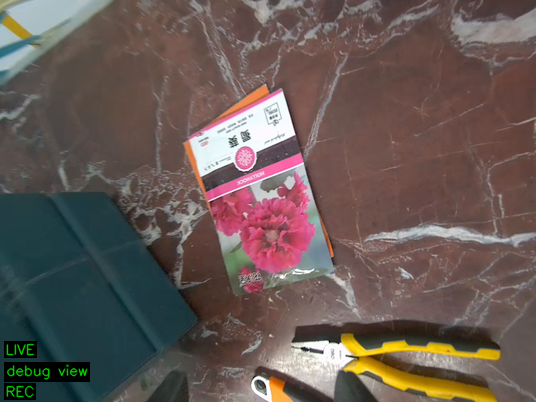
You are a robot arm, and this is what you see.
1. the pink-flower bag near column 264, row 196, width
113mm
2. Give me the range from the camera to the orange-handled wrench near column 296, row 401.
288mm
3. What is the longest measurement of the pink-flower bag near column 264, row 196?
183mm
